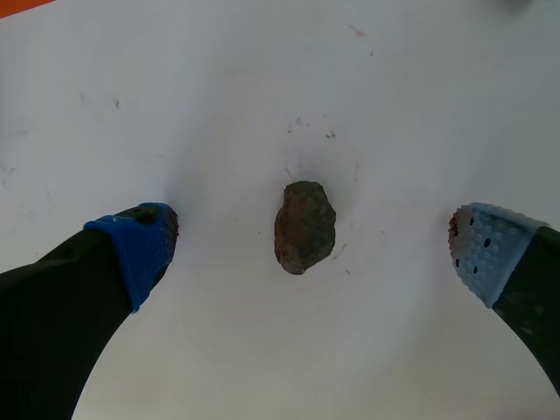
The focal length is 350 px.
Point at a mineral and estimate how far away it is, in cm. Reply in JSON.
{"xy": [304, 226], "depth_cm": 10.3}
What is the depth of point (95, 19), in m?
0.099
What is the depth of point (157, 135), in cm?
11.0
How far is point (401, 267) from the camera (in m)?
0.127
